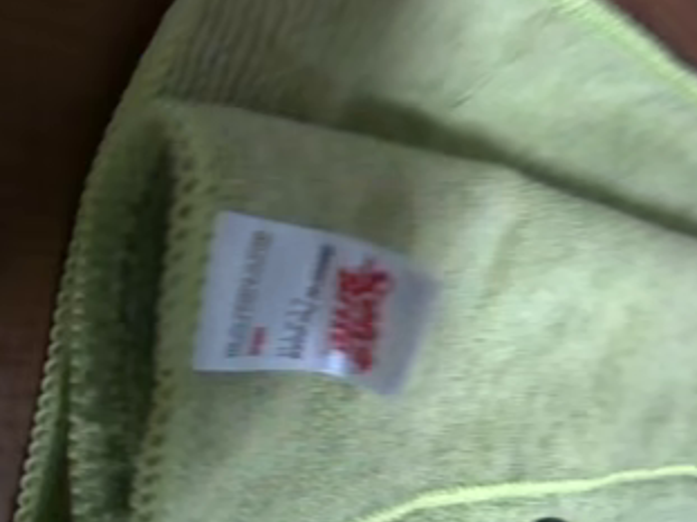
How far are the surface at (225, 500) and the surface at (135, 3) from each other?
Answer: The distance is about 7.7 cm.
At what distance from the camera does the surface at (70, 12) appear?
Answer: Depth: 10.3 cm.
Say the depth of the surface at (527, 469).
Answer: 17.9 cm from the camera.
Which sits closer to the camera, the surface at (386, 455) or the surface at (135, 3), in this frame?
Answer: Closer: the surface at (135, 3)
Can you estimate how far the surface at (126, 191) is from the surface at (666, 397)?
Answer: I get 17.1 cm.
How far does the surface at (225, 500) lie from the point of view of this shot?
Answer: Maybe 10.6 cm.
